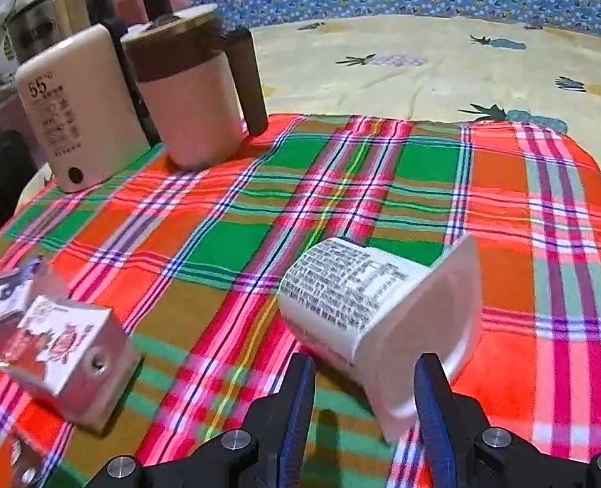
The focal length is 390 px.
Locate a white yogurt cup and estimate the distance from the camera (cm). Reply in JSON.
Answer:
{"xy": [364, 293], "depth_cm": 12.3}

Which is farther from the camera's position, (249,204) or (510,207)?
(249,204)

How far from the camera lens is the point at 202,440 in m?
0.146

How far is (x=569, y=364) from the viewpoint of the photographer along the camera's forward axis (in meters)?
0.132

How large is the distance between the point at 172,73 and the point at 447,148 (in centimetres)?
22.6

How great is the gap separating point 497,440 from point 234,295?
0.160 meters

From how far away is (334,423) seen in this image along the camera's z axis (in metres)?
0.141

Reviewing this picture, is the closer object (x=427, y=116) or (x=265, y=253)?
(x=265, y=253)

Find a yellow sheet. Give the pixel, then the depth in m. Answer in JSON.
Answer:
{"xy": [495, 68], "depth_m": 0.686}

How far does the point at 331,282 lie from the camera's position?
135 mm

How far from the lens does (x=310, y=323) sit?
136 millimetres

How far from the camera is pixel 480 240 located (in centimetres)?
20.1

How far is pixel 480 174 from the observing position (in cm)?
24.9

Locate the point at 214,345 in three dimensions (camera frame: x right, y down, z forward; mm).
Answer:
(-43, 49, 184)

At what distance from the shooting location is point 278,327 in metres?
0.183

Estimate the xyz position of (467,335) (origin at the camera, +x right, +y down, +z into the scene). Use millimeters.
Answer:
(65, 36, 139)

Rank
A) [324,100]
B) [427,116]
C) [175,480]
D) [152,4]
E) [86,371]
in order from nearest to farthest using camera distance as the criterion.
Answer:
[175,480]
[86,371]
[152,4]
[427,116]
[324,100]

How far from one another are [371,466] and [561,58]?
1.049 metres
